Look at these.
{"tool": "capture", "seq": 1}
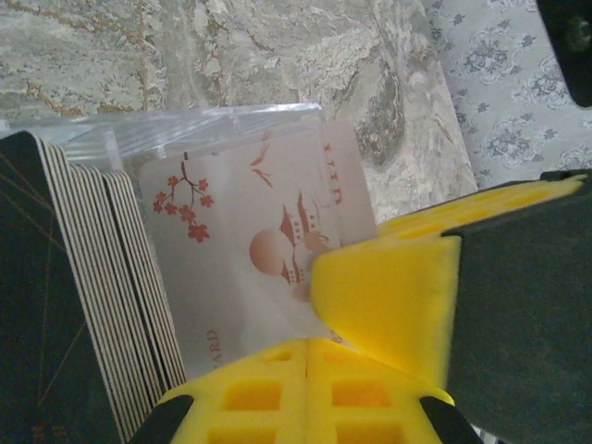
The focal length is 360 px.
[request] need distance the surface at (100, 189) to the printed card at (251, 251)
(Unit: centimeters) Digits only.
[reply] 3.7
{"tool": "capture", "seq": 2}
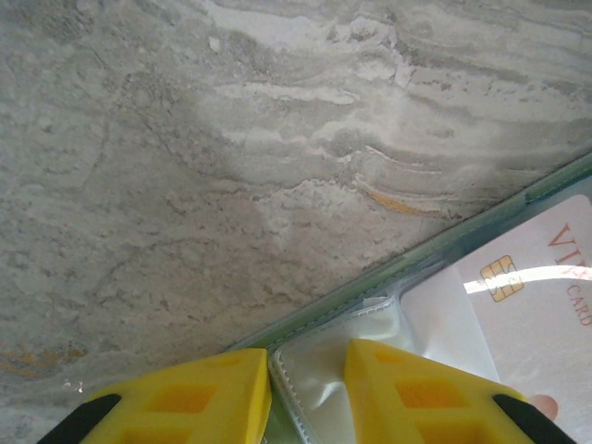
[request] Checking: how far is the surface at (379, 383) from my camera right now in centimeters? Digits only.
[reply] 6.6
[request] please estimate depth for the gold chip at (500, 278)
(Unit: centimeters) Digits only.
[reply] 10.6
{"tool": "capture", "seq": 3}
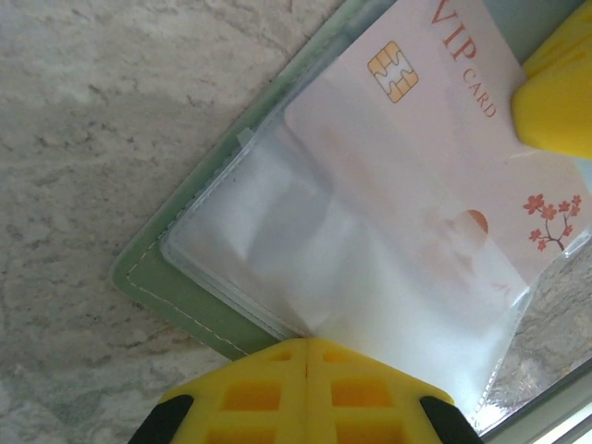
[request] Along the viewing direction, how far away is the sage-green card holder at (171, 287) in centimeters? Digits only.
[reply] 8.2
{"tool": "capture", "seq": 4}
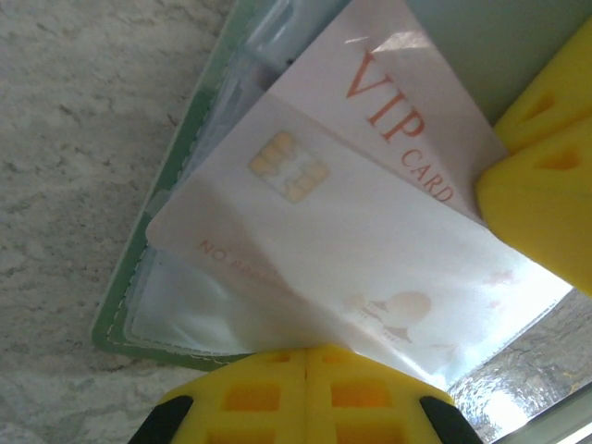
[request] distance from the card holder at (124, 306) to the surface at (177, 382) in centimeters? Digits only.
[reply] 2.5
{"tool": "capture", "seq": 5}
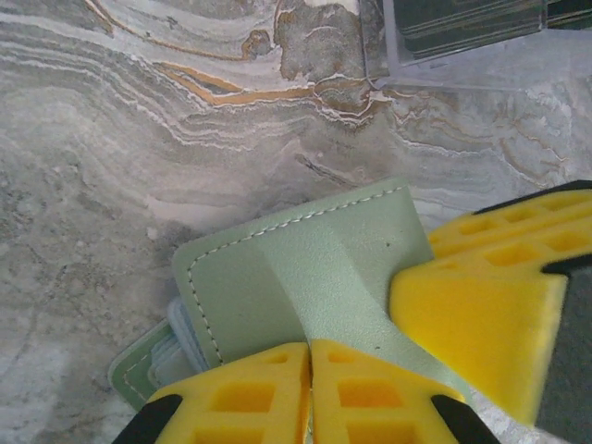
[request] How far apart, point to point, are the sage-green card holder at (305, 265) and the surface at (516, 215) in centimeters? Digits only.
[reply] 6.7
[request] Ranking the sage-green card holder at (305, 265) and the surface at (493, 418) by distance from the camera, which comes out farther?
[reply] surface at (493, 418)
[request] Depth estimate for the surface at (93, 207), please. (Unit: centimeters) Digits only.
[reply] 7.9
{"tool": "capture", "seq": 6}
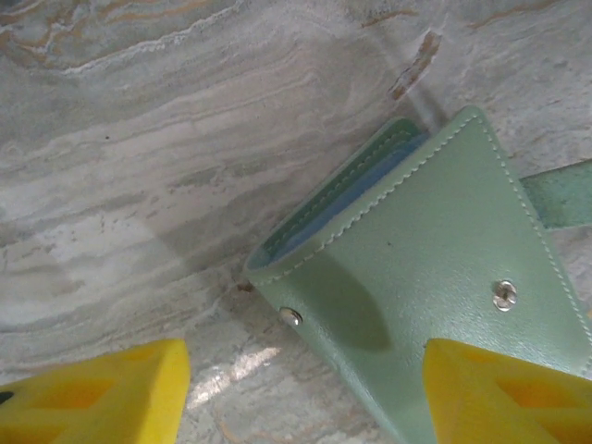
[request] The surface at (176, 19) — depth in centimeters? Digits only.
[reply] 9.5
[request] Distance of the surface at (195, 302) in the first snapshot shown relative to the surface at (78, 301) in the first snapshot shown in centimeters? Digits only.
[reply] 3.1
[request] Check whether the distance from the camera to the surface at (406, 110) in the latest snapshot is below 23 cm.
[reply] Yes
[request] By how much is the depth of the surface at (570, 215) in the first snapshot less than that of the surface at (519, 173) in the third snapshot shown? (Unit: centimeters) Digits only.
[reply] 3.6
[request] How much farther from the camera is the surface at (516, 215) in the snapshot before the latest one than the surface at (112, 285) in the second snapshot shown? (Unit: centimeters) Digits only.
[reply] 2.8
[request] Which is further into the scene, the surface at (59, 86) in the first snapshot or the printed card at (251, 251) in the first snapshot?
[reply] surface at (59, 86) in the first snapshot
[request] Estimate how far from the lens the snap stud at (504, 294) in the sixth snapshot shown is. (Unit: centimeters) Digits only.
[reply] 11.0
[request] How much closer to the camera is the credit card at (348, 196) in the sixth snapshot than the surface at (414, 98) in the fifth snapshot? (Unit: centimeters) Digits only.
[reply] 2.8
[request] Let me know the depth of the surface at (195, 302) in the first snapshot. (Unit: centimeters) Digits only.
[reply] 9.5
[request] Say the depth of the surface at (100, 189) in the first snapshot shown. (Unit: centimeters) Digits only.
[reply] 7.6
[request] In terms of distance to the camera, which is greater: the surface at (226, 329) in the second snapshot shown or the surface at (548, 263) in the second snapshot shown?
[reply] surface at (548, 263) in the second snapshot shown
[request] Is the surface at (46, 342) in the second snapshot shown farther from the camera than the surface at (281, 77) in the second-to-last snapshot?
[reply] No
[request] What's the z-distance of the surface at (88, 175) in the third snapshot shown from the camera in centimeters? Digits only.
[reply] 7.2
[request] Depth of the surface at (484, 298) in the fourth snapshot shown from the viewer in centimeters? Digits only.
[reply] 8.3
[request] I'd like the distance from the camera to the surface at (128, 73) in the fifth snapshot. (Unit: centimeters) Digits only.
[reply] 8.1
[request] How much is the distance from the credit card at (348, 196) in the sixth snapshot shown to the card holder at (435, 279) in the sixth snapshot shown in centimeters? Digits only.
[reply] 3.3
